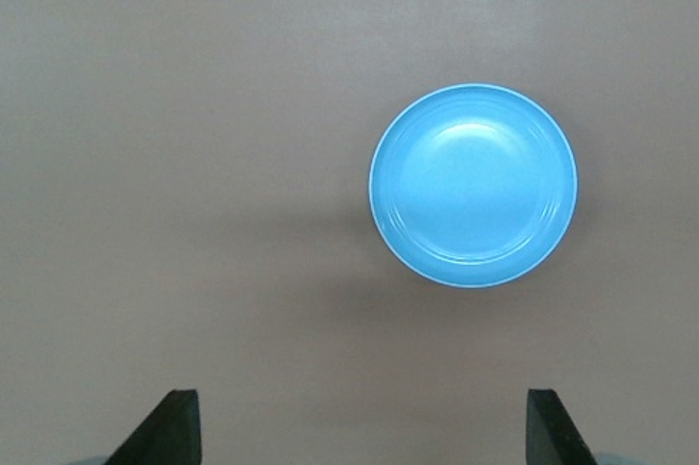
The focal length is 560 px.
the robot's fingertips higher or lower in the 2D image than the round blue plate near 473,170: lower
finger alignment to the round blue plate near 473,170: 8.2 cm to the right, 4.9 cm up
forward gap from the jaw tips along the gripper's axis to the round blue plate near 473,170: 38.6 cm
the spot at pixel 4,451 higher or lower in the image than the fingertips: lower
